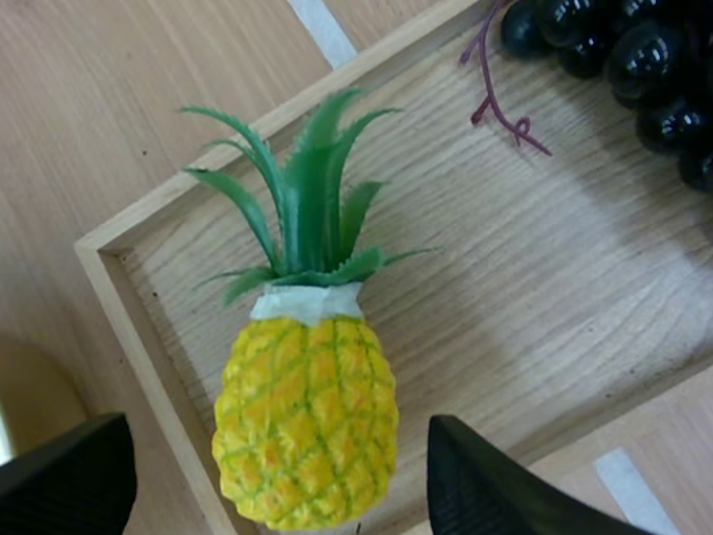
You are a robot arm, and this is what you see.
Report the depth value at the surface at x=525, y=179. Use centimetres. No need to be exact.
20 centimetres

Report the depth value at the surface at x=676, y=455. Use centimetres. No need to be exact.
18 centimetres

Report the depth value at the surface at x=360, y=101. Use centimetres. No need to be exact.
21 centimetres

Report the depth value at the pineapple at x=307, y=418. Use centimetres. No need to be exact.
14 centimetres

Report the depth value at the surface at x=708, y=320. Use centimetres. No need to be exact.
18 centimetres

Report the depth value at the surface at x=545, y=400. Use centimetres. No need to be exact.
18 centimetres

